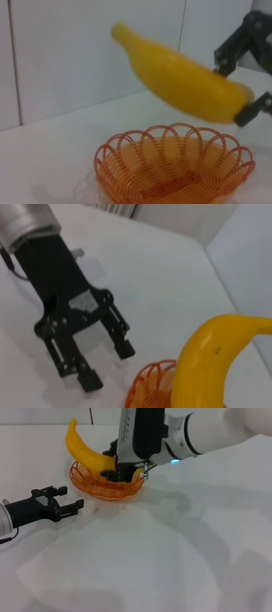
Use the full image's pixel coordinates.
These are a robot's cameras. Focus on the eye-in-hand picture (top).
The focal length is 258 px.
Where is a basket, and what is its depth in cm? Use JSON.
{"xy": [174, 168], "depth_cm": 31.2}
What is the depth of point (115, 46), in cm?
48.0
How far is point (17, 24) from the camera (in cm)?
34.3
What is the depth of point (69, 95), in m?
0.442
